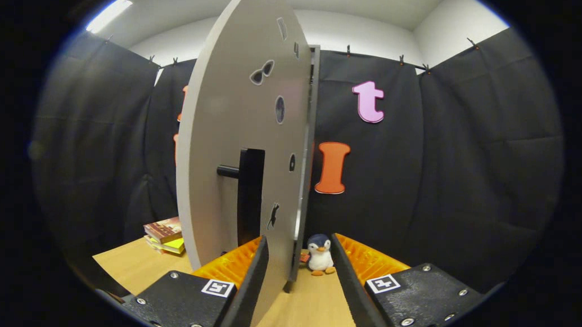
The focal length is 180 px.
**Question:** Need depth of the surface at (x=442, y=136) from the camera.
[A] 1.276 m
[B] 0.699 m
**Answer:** B

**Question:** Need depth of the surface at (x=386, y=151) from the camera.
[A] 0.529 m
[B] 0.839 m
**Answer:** B

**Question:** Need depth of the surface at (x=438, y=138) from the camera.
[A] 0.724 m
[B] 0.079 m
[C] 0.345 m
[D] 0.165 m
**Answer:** A

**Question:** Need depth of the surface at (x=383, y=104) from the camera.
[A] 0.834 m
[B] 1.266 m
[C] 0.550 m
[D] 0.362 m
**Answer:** A

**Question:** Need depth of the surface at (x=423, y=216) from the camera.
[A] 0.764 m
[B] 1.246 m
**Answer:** A

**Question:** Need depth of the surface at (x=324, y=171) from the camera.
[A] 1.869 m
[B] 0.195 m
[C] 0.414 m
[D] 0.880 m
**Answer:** D

